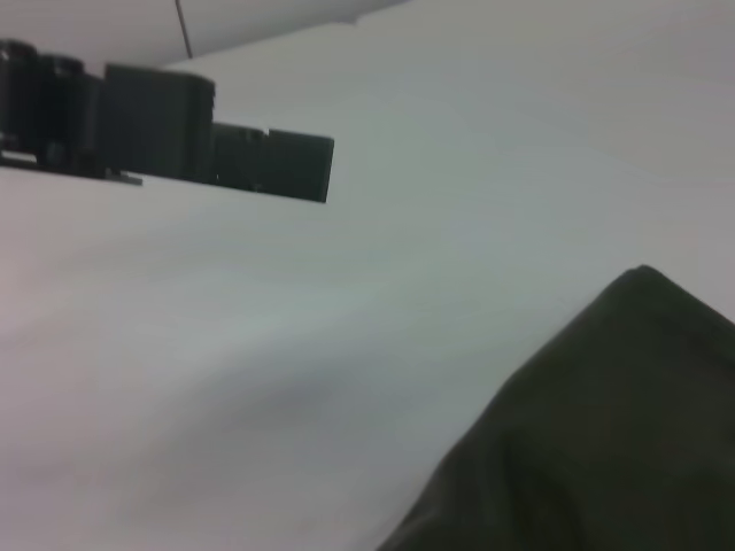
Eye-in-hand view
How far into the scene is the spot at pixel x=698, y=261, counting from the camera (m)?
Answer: 0.349 m.
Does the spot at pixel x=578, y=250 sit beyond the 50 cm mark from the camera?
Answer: No.
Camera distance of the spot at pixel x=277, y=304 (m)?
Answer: 0.354 m.
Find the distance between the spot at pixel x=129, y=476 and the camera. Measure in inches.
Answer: 11.0 in.
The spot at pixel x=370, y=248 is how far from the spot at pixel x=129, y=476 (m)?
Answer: 0.172 m.
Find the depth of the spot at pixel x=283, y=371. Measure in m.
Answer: 0.316 m.
